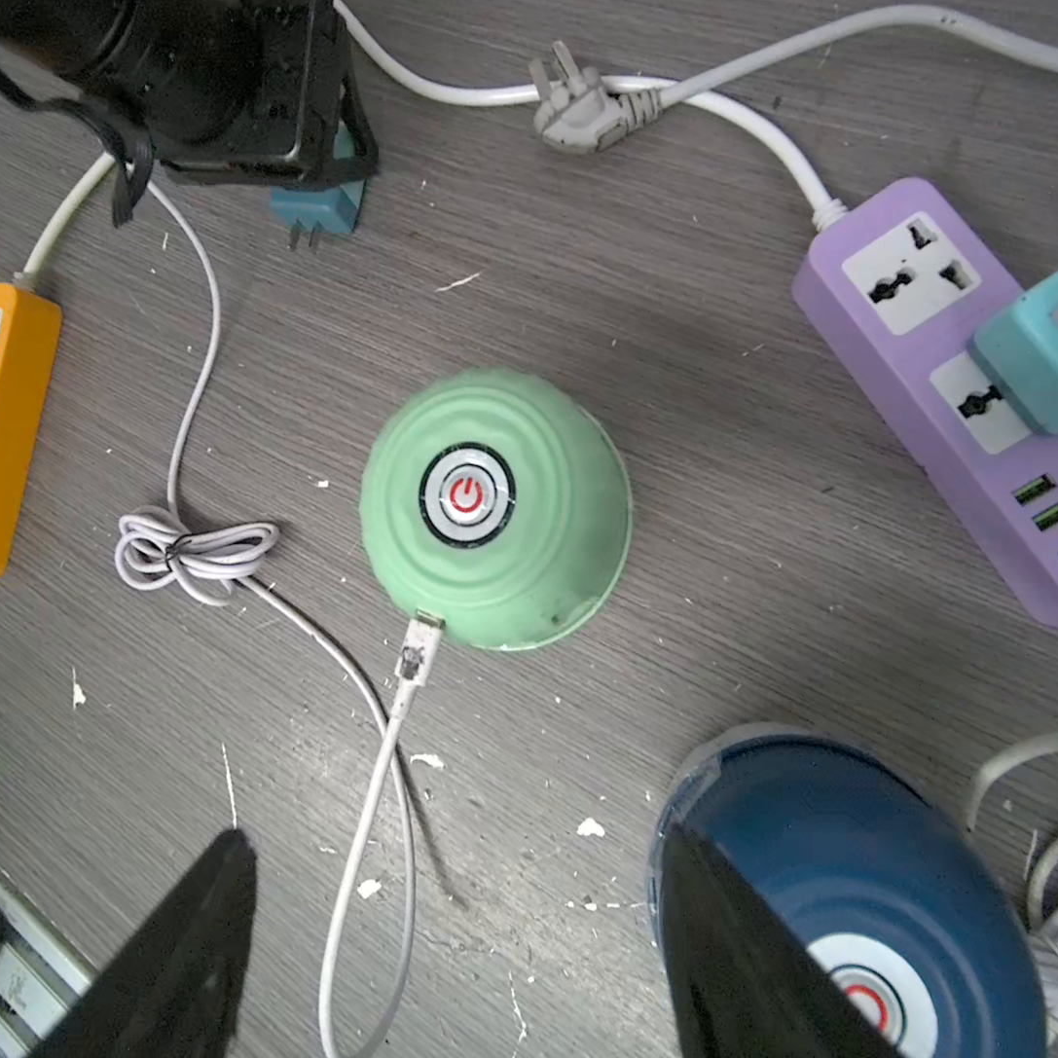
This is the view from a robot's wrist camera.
If this image were a map with north pointing down, which of the mint-green domed grinder or the connector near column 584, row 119 would lie further north?
Answer: The mint-green domed grinder.
First claim: the mint-green domed grinder is not nearer the camera than the connector. Second claim: the connector is not nearer the camera than the mint-green domed grinder. Which is accurate, the first claim or the second claim?
Answer: The second claim.
If the gripper always grabs whichever remaining object is closest to the camera, would it grab the connector earlier than the mint-green domed grinder?
Answer: No.
